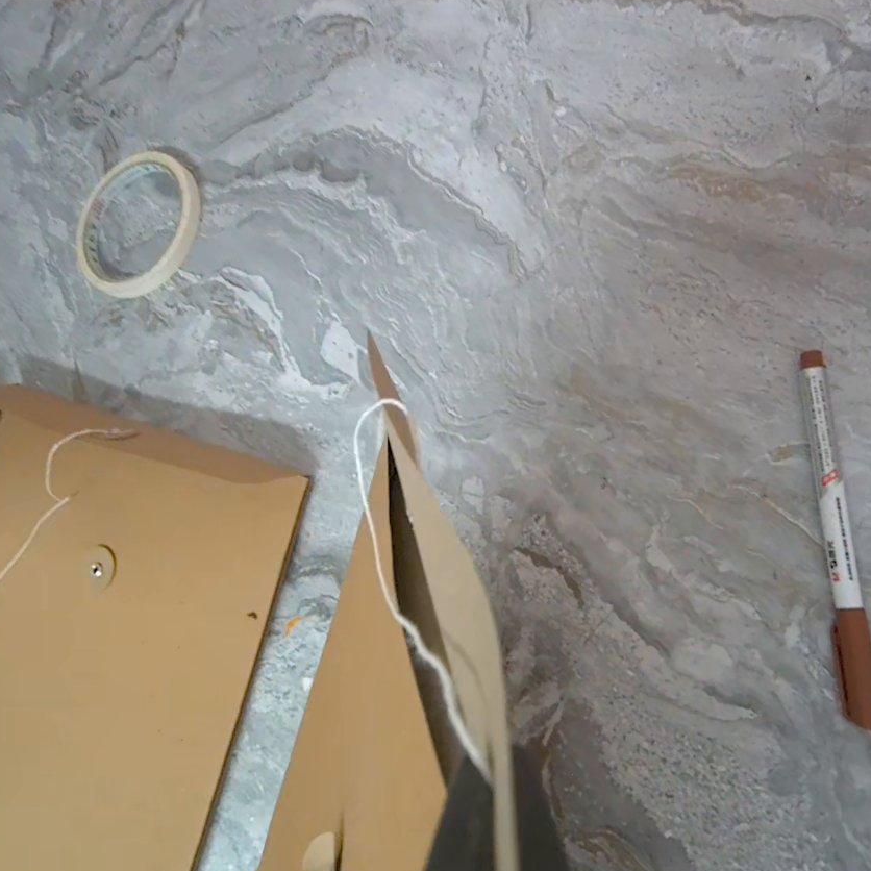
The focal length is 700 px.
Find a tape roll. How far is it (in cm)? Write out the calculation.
Position in the image: (126, 288)
Edge pixels: (101, 291), (174, 158)
Apparent size = sqrt((174 - 101)^2 + (291 - 158)^2) = 152 px
True size ≈ 9.4 cm
Distance = focal length * true size / apparent size = 700 * 9.4 / 152 = 43.3 cm
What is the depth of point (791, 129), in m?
0.337
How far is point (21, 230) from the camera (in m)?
0.500
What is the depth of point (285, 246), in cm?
41.9
